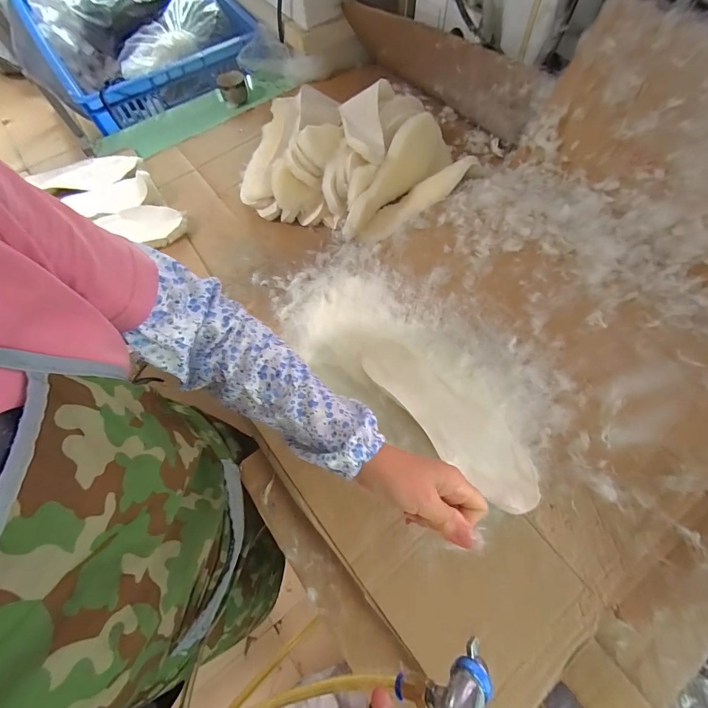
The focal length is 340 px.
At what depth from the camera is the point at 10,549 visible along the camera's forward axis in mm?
155

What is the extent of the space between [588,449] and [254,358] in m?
0.421

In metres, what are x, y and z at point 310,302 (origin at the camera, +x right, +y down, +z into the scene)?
(-0.070, -0.082, 0.550)

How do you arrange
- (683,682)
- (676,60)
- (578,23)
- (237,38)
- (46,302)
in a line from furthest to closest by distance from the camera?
(237,38)
(578,23)
(676,60)
(683,682)
(46,302)

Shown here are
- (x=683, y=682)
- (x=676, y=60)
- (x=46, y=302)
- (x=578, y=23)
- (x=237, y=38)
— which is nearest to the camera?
(x=46, y=302)

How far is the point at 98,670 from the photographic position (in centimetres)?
18.5

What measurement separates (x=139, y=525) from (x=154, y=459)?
0.141 feet

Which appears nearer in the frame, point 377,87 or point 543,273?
point 543,273

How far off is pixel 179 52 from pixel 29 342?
973mm

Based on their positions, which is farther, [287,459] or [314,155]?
[314,155]

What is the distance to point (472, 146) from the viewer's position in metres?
0.736

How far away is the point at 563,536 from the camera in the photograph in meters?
0.404

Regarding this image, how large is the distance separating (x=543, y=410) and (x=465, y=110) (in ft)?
2.260

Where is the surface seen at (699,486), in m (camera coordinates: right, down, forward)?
(0.397, 0.152, 0.396)

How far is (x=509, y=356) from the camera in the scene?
1.588 feet

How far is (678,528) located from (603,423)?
12.9 cm

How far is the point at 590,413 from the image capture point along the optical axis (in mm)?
448

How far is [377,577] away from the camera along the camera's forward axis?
1.317ft

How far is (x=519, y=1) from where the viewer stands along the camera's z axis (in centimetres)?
64.8

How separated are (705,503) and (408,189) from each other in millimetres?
628

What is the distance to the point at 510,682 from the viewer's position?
14.05 inches

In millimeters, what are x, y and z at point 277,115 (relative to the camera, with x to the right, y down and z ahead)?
(-144, -448, 648)

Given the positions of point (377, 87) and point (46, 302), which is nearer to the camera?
point (46, 302)
